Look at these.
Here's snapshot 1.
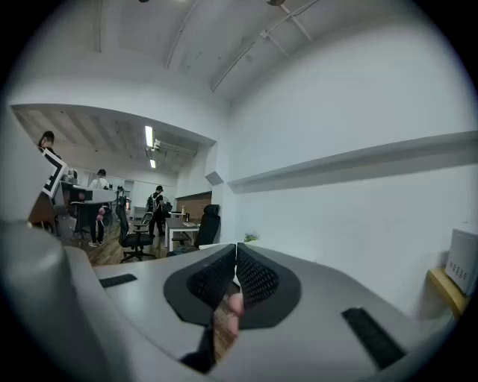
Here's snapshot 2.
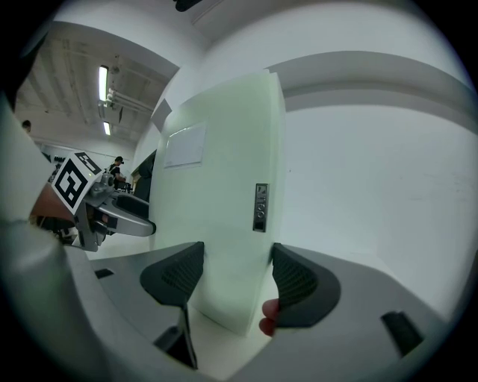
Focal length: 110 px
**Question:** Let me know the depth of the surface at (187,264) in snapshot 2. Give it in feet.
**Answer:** 0.2 feet.

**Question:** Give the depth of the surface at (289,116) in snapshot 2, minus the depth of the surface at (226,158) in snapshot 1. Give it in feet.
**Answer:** -3.9 feet.

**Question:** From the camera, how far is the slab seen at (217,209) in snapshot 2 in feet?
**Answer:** 0.3 feet.

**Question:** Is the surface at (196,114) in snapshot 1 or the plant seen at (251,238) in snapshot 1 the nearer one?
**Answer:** The plant seen at (251,238) in snapshot 1.

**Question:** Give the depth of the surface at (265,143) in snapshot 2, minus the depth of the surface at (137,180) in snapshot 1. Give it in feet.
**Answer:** -15.3 feet.

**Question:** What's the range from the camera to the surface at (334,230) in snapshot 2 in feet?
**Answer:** 1.0 feet.

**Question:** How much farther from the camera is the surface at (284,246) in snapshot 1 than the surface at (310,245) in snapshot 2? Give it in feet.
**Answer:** 1.9 feet.

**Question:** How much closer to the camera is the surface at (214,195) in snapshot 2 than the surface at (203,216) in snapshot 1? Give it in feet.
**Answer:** 5.1 feet.

